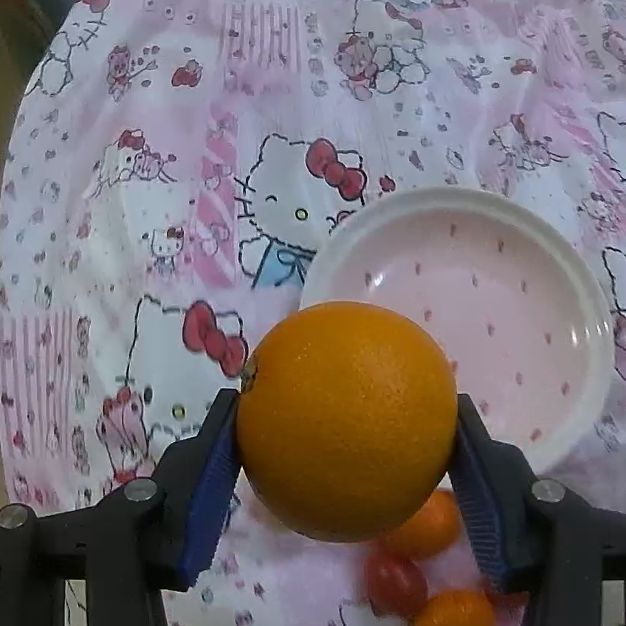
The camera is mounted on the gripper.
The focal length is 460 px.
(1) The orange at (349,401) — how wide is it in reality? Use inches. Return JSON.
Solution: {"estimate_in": 2.0}
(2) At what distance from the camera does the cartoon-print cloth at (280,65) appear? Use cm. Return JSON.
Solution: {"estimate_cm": 37.8}
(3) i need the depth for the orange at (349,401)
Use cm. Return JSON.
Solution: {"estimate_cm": 9.2}
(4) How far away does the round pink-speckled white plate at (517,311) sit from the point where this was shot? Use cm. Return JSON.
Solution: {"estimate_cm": 29.2}
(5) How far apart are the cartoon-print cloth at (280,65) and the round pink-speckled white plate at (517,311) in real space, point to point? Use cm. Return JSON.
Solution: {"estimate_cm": 29.3}
